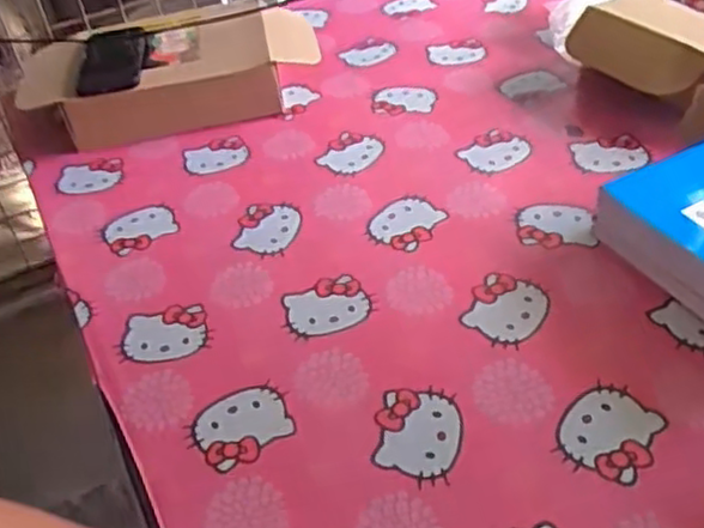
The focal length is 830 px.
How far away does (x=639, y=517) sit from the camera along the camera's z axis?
0.584m

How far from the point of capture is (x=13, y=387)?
150.5cm

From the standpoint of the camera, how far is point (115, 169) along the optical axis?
1.036 m

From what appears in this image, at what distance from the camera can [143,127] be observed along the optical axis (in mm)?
1076

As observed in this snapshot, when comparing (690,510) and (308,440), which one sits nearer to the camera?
(690,510)

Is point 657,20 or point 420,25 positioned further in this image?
point 420,25

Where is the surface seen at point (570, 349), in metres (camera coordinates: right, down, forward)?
(0.187, 0.073, 0.713)

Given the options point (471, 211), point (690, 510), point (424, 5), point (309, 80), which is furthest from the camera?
point (424, 5)

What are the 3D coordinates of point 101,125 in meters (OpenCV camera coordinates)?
(-0.320, -0.177, 1.065)

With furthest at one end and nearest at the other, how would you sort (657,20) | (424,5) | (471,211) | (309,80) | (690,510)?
(424,5) > (309,80) > (657,20) > (471,211) > (690,510)

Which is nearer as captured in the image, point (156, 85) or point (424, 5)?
point (156, 85)

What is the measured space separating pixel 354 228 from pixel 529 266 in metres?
0.192

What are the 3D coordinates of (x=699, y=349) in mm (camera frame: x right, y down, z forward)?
(293, 72, 701)

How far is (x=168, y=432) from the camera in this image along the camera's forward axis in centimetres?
69.3

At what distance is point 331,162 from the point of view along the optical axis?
983 mm

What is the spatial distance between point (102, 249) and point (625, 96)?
2.055 feet

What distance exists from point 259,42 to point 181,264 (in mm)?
391

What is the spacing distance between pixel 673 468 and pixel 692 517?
0.044 meters

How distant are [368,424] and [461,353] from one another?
0.111m

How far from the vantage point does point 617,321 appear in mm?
735

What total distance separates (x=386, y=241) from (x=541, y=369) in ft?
0.756

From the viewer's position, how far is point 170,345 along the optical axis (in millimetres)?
770

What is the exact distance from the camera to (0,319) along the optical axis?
147.9 centimetres
